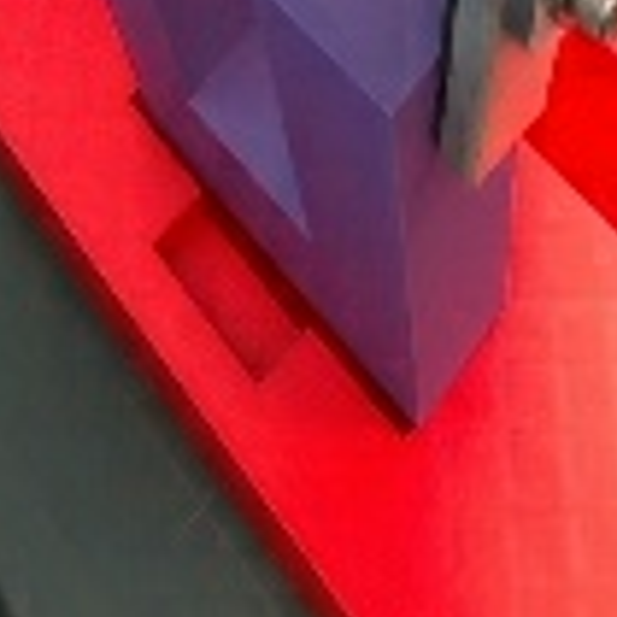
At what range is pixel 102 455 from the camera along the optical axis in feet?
0.894

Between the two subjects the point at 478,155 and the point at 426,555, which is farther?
the point at 426,555

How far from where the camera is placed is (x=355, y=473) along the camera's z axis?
0.211 metres

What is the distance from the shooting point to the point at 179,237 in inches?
9.45

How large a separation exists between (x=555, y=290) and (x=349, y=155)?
9.4 centimetres

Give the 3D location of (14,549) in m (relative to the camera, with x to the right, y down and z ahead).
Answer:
(-0.082, 0.050, 0.265)

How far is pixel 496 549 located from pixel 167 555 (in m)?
0.100

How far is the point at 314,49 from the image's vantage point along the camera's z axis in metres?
0.134

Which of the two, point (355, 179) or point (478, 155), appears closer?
point (478, 155)

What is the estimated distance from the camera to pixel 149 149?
244 mm

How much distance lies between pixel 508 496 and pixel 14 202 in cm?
18.0

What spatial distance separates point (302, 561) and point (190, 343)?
1.85 inches

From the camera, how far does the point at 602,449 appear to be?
209 millimetres

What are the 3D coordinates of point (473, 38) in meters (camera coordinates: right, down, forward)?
(0.021, -0.026, 0.118)

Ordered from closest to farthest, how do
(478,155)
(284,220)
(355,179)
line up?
(478,155) → (355,179) → (284,220)

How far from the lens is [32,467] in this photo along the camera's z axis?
272mm

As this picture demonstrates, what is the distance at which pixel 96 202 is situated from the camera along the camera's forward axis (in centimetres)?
23.9

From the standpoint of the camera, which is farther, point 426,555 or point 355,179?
point 426,555

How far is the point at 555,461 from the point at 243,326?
8.0 cm

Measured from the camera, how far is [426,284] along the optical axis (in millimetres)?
170

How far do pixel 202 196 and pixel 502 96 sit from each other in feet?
0.418

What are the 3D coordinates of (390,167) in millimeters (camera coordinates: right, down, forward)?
(12, -16, 137)

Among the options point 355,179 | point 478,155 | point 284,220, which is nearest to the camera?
point 478,155
